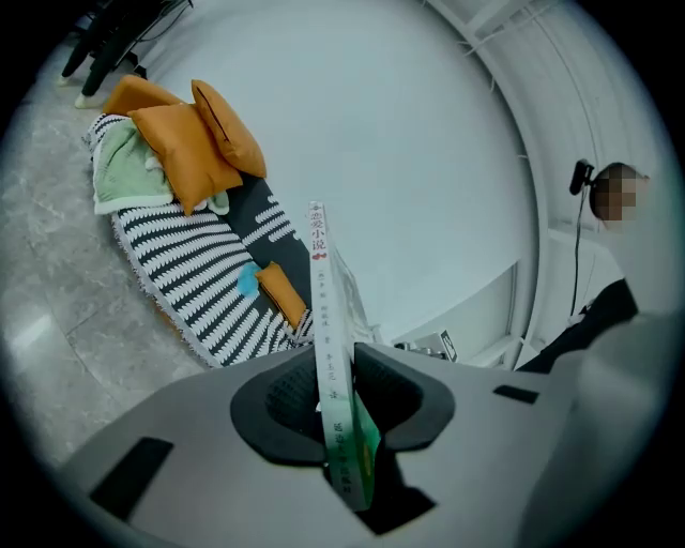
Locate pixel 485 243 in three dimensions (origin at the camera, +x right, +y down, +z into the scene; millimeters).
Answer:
(1197, -212, 1062)

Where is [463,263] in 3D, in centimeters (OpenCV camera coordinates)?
(99.4, -4.3, 111.3)

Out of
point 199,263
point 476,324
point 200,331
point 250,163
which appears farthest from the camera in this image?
point 476,324

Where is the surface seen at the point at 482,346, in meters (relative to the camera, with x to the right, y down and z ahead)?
(1.992, 1.083, 1.707)

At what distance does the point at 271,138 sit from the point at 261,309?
98.3 cm

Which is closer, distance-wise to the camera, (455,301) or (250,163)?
(250,163)

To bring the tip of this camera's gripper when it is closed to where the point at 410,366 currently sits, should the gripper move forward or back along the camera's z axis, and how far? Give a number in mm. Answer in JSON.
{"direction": "back", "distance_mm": 46}

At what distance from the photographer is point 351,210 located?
0.954m

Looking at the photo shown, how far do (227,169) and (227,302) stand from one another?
0.594 meters

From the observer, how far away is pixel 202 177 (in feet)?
1.521

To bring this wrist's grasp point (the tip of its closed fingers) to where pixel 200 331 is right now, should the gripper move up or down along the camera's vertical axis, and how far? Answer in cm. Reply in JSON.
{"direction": "down", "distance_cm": 15.3}

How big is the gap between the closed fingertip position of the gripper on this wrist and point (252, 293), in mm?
732

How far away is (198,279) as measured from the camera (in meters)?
0.474

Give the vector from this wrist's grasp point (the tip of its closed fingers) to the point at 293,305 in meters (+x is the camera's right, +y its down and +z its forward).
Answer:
(-0.270, 0.154, 0.777)

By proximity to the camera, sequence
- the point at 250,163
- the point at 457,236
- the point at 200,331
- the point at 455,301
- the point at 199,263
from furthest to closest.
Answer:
1. the point at 455,301
2. the point at 457,236
3. the point at 250,163
4. the point at 199,263
5. the point at 200,331

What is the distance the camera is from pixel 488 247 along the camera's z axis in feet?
3.525

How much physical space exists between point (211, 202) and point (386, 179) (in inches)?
39.34

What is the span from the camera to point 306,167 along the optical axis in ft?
2.795

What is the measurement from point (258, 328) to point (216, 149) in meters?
0.814

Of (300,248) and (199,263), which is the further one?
(300,248)

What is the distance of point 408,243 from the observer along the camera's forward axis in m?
1.041

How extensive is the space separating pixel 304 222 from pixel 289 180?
0.880ft

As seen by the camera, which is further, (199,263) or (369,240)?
(369,240)

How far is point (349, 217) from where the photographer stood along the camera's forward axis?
96.8 centimetres

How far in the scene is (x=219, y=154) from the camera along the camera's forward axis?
523mm

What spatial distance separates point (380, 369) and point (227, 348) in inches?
24.78

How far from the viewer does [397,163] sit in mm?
865
